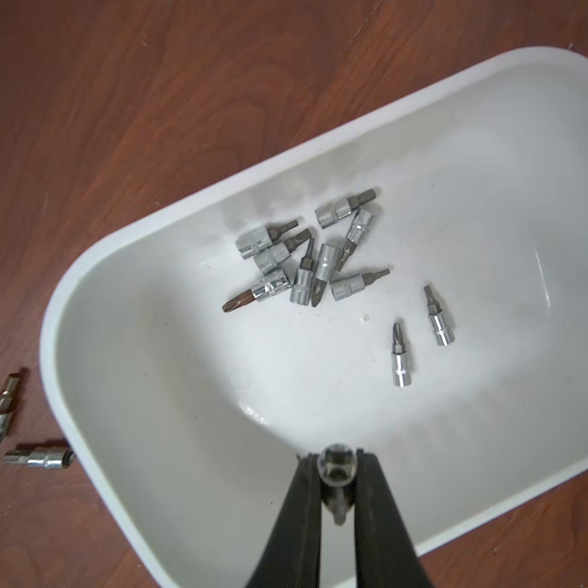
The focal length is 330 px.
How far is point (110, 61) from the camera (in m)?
0.165
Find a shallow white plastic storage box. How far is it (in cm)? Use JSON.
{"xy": [573, 203], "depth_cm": 16.1}
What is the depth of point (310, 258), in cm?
18.6
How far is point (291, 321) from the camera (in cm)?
19.1
